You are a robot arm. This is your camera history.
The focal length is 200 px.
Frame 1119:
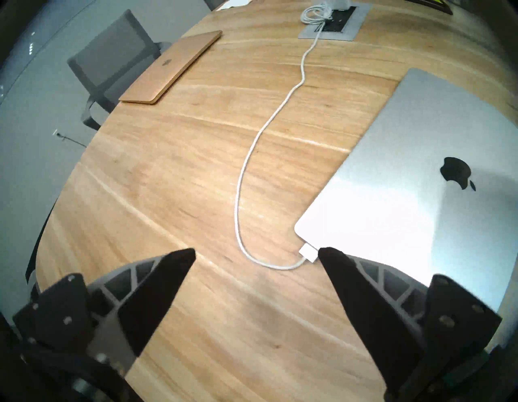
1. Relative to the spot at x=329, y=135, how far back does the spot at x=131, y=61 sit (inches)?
27.3 inches.
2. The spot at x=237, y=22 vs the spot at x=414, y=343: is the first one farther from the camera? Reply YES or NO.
YES.
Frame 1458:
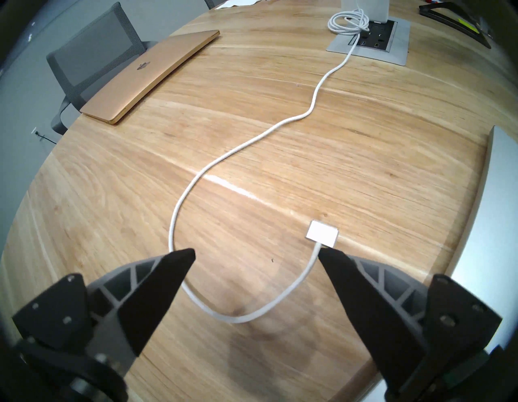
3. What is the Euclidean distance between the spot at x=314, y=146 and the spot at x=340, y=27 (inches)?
10.7 inches.
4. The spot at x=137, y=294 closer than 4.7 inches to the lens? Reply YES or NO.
YES.
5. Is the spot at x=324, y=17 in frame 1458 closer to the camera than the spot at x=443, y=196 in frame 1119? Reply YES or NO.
NO.
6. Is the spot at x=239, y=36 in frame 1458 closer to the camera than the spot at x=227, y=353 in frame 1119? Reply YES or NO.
NO.
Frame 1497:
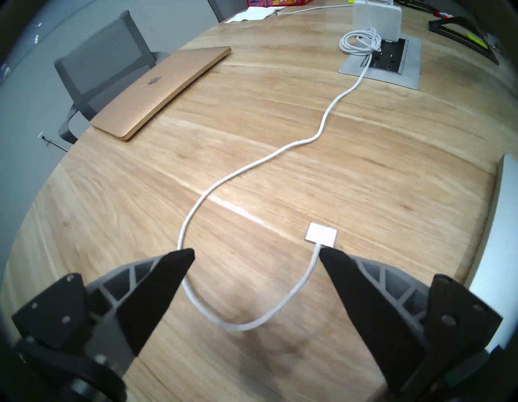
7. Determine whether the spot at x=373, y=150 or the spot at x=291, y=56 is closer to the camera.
The spot at x=373, y=150.
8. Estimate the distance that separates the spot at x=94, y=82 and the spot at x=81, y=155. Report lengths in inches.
32.4 inches.
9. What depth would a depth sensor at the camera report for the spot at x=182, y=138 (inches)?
10.8 inches.
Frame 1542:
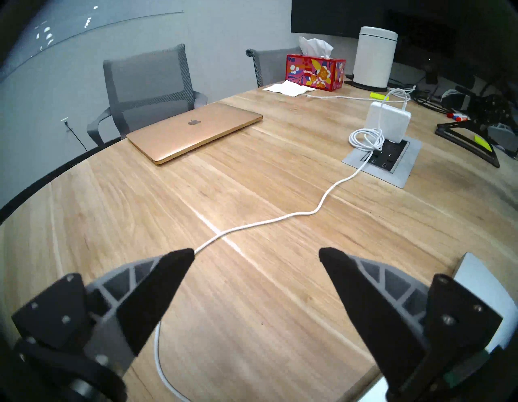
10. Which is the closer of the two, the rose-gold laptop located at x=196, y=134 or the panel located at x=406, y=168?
The panel.
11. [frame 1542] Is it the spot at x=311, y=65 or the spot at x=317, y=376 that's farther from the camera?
The spot at x=311, y=65.
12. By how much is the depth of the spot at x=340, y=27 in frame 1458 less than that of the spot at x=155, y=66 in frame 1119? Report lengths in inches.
9.3 inches.
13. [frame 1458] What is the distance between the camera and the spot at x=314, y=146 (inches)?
7.5 inches.
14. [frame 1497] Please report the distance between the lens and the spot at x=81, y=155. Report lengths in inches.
13.2 inches.
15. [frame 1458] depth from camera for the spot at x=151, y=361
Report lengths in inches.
5.1 inches.
